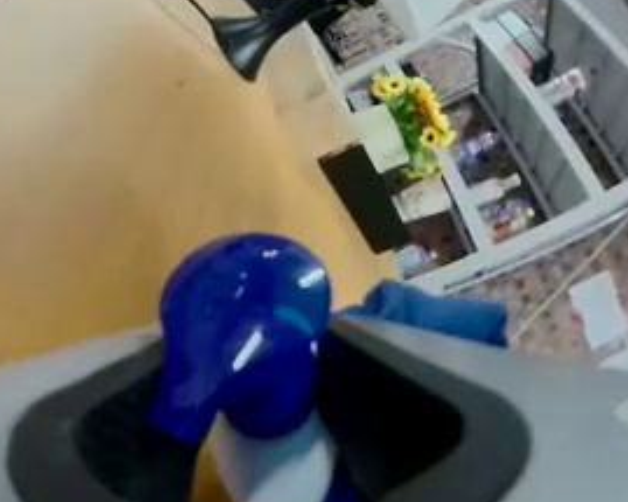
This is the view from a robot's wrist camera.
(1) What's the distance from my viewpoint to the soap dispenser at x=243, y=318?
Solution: 9.2 centimetres or so.
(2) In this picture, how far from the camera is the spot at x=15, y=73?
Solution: 10.4 centimetres or so.
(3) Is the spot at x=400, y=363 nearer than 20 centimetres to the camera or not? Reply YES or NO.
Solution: YES
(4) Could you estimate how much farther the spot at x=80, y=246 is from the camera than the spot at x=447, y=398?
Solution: That's about 5.2 centimetres.
